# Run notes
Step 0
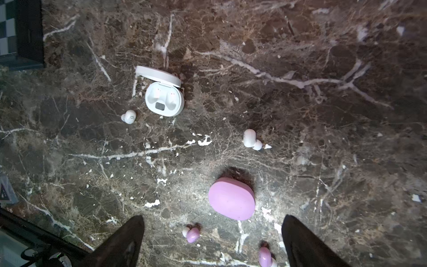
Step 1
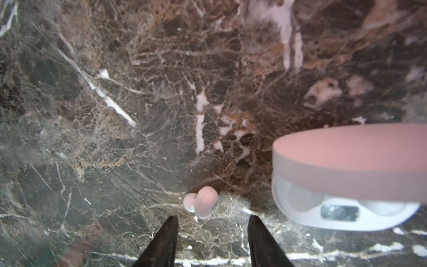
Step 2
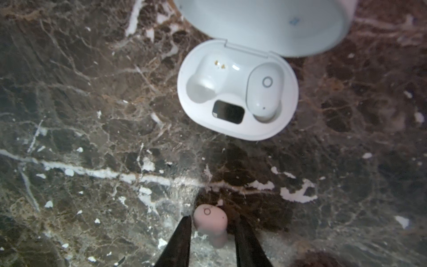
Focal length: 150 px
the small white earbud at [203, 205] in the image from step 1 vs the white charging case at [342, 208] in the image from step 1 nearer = the white charging case
